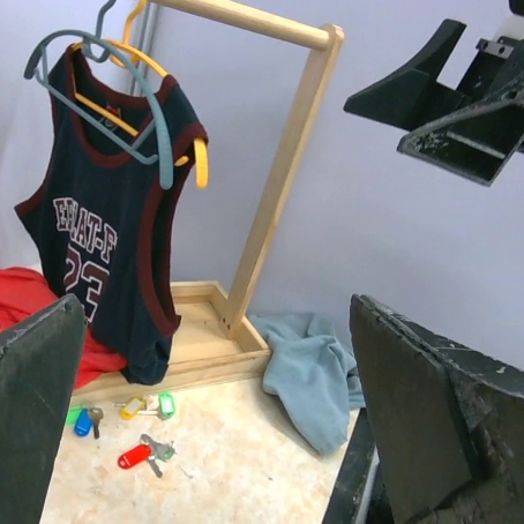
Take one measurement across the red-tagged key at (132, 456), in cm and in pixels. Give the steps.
Actual size: about 4.6 cm
Edge pixels: (118, 464), (149, 449)
Size in pixels = sqrt((149 - 118)^2 + (464 - 449)^2) = 34 px
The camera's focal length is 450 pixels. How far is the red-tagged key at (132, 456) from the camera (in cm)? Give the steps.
Distance from the camera = focal length * actual size / size in pixels = 450 * 4.6 / 34 = 60.9 cm
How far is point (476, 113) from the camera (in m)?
0.313
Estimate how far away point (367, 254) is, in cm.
85.4
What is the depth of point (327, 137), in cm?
82.5
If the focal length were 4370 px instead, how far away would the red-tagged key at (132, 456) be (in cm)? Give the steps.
Distance from the camera = focal length * actual size / size in pixels = 4370 * 4.6 / 34 = 591.2 cm
